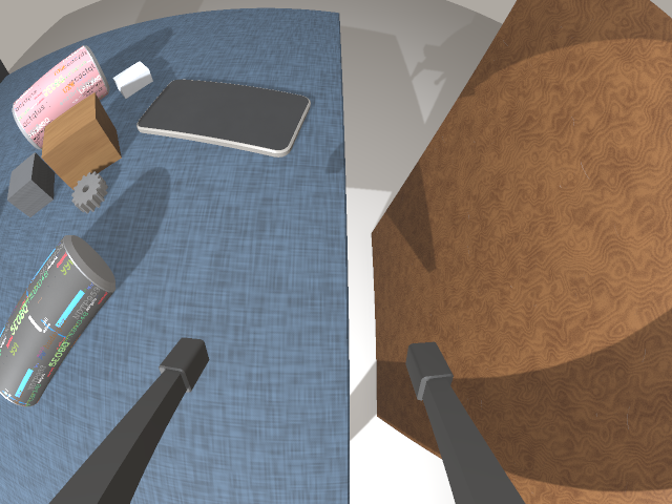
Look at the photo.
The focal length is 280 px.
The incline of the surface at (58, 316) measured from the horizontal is 51 degrees.
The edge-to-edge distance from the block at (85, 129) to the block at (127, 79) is 5 centimeters.
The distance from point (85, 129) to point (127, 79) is 12 centimeters.
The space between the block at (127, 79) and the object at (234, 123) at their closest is 4 centimeters.
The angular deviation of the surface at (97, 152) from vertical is 0 degrees.
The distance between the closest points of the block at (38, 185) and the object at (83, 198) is 4 centimeters.
